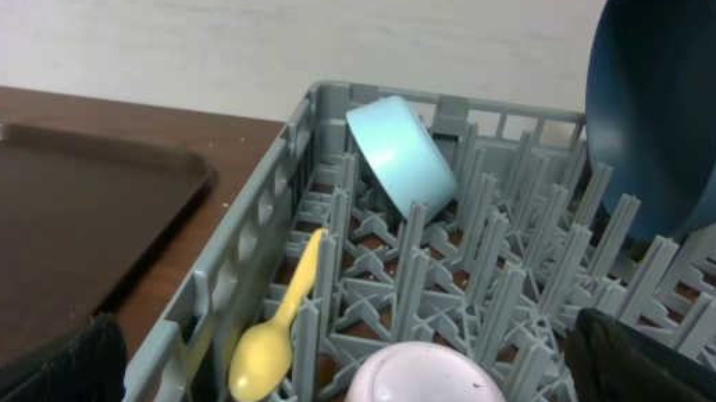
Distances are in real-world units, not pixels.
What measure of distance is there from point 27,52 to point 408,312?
0.660 m

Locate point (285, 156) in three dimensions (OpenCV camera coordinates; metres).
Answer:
(-0.057, -0.035, 0.350)

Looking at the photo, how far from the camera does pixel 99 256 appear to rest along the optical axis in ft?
1.161

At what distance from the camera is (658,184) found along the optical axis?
1.208 feet

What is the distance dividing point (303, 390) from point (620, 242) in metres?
0.266

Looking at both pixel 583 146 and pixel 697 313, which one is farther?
pixel 583 146

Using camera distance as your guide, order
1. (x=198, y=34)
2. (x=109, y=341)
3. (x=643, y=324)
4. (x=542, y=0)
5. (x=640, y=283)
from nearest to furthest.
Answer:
(x=109, y=341) < (x=640, y=283) < (x=643, y=324) < (x=542, y=0) < (x=198, y=34)

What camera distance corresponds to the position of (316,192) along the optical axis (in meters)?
0.446

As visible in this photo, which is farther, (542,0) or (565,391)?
(542,0)

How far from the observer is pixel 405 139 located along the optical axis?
34.8 centimetres

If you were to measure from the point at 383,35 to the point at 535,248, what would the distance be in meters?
0.323

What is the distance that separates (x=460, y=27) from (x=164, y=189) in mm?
392

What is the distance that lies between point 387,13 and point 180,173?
311 mm

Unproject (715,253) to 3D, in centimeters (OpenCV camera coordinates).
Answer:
(33.4, 4.9, 43.6)

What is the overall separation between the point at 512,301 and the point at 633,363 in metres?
0.203

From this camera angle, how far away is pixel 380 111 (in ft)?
1.188

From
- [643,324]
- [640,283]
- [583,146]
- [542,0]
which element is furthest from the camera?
[542,0]

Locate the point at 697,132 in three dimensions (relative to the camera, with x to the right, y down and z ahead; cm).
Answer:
(25.2, -5.1, 34.3)

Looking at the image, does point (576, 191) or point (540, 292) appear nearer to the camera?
point (540, 292)

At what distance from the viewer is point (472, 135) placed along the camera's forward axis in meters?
0.484

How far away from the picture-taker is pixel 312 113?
1.497ft

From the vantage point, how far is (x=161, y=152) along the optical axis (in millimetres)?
503

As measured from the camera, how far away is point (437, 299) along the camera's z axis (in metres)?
0.340
